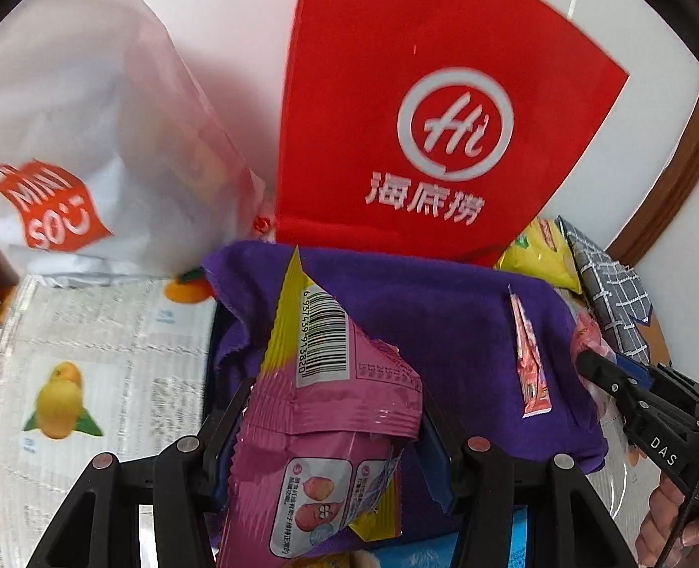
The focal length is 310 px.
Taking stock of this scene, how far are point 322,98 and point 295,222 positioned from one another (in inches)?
4.08

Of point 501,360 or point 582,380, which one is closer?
point 582,380

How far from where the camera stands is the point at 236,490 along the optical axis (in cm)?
6.1

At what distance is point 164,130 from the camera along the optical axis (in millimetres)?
140

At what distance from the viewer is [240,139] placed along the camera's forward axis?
0.276m

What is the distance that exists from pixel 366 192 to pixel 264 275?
0.100m

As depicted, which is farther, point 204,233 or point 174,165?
point 204,233

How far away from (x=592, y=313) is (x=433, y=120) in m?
0.359

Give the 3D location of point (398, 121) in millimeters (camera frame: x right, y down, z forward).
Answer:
(32, -103, 174)

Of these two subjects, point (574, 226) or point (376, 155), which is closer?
point (376, 155)

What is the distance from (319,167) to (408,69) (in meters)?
0.090

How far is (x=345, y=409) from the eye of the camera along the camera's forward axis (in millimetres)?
74

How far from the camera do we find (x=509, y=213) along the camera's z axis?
0.235m

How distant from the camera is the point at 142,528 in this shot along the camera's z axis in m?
0.112

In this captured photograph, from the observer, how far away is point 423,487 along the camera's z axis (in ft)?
0.562

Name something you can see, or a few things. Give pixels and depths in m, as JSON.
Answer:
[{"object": "magenta packet", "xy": [332, 409], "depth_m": 0.074}]

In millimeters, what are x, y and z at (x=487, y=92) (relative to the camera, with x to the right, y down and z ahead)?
(89, -123, 153)

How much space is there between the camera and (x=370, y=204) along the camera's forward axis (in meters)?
0.227
